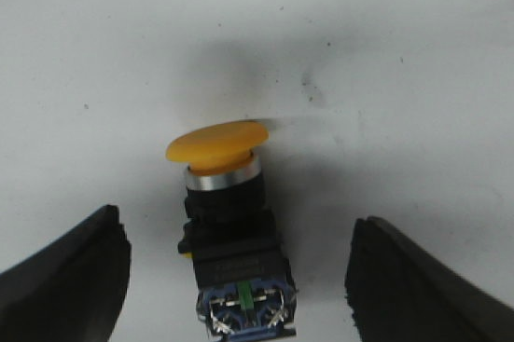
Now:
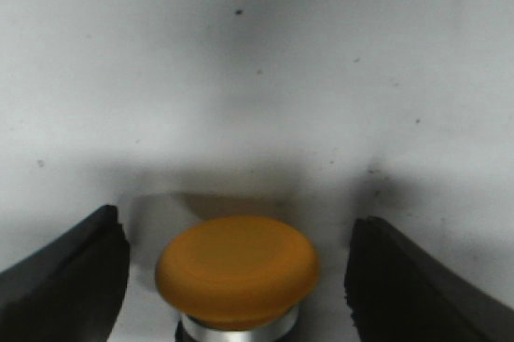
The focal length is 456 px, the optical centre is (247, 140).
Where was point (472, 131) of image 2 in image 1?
[367, 48]
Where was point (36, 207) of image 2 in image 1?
[89, 135]
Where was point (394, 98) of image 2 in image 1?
[311, 32]
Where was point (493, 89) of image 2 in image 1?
[375, 18]
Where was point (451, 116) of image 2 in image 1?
[351, 39]
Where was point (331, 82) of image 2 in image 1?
[269, 27]
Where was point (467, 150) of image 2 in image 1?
[367, 61]
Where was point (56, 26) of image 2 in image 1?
[91, 15]
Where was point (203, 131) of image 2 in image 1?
[191, 71]
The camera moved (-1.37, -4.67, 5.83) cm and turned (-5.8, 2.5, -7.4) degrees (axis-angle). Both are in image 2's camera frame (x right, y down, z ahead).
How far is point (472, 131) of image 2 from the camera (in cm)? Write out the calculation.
Same point in image 1: (367, 48)
Lens distortion: small
With the camera's turn undone = (367, 48) rotated by (5.8, -2.5, 7.4) degrees = (363, 16)
Parallax in y = 16 - 131 = -115 px
Pixels from centre = 16 - 140 = -124 px
Depth = (focal length * move down - pixels from centre * move ahead) / parallax = (456 * (-4.67) - (-124) * 5.83) / (-115) = (-2129.52 - (-722.92)) / (-115) = -1406.6 / (-115) = 12.2 cm
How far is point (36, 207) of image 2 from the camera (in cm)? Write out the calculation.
Same point in image 1: (89, 135)
Lens distortion: small
With the camera's turn undone = (89, 135) rotated by (5.8, -2.5, 7.4) degrees = (70, 66)
Parallax in y = 66 - 207 = -141 px
Pixels from centre = 66 - 140 = -74 px
Depth = (focal length * move down - pixels from centre * move ahead) / parallax = (456 * (-4.67) - (-74) * 5.83) / (-141) = (-2129.52 - (-431.42)) / (-141) = -1698.1 / (-141) = 12.0 cm
